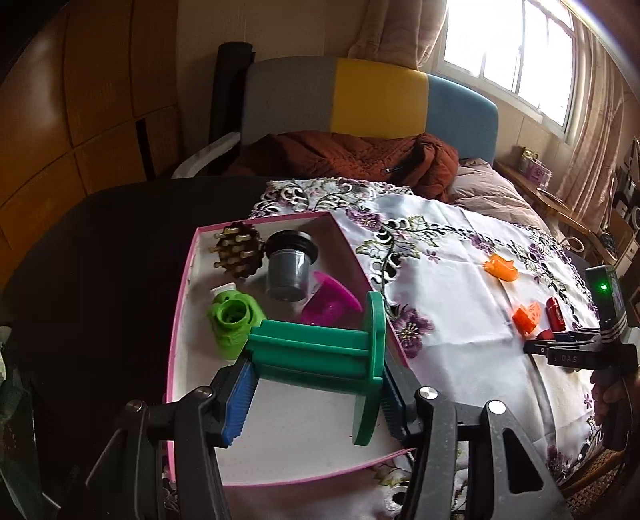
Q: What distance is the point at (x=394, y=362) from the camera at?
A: Maybe 0.094 m.
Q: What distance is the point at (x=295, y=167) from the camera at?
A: Maybe 0.654 m.
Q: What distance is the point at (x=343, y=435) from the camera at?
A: Maybe 0.165 m.
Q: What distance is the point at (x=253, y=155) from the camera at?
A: Maybe 0.775 m.
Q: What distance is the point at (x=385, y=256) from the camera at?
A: Maybe 0.332 m.
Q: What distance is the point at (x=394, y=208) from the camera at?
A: Maybe 0.418 m.
